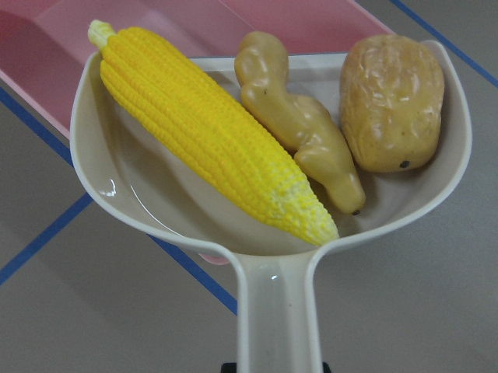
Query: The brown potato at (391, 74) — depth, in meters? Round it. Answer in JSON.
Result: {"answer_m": 0.18}
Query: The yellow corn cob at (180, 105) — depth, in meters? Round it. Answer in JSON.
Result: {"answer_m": 0.18}
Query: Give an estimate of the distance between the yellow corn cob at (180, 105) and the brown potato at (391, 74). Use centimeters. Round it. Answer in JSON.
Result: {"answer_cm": 10}
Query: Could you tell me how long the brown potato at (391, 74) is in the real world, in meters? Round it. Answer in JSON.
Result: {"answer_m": 0.07}
